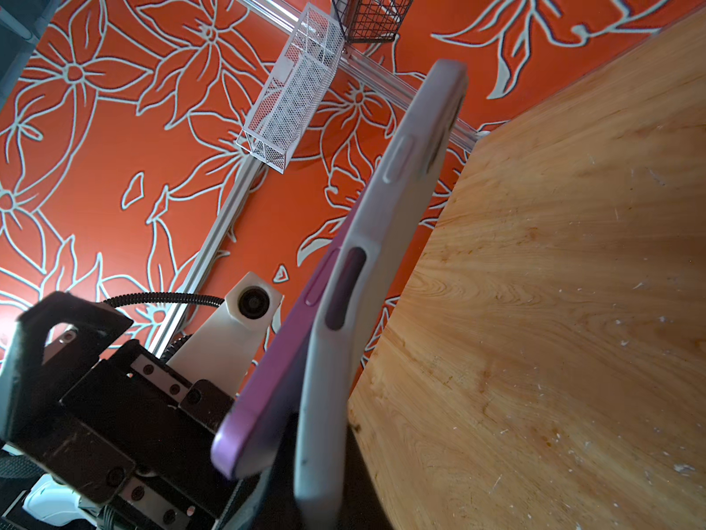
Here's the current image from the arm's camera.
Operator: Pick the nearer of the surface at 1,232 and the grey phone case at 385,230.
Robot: the grey phone case at 385,230
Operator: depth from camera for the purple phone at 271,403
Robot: 6.9 cm
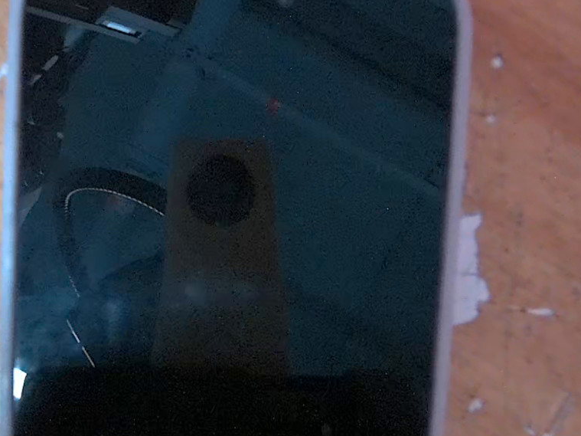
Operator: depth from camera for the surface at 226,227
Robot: 9.0 cm
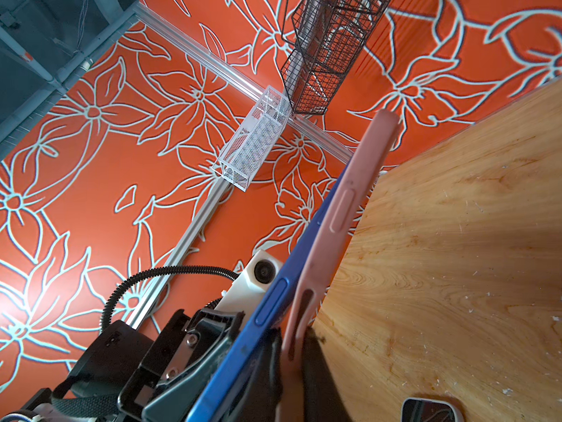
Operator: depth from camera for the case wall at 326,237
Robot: 8.4 cm
